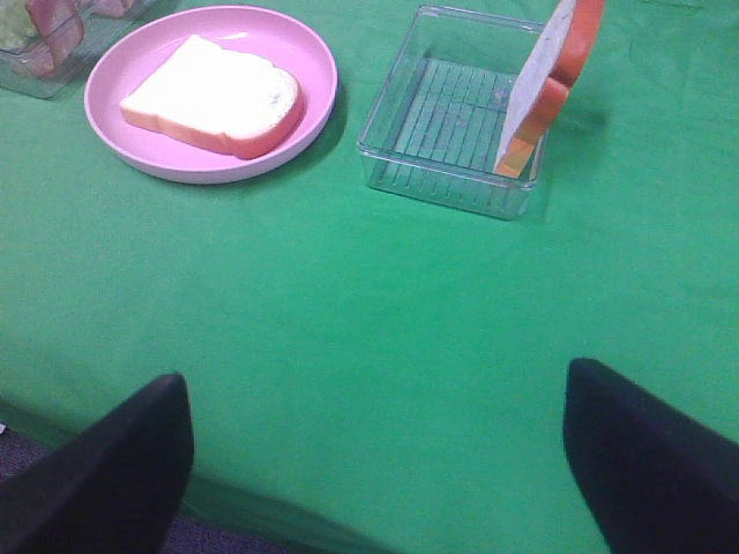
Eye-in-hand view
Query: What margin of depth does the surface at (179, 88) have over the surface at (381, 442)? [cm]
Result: 13.3 centimeters
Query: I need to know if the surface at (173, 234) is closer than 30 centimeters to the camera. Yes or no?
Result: no
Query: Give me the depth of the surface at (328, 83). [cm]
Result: 48.7 centimeters
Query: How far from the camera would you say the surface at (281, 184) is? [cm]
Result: 45.2 centimeters
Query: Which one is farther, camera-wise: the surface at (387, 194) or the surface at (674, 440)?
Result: the surface at (387, 194)
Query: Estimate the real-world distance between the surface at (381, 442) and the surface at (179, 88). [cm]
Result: 32.1 centimeters
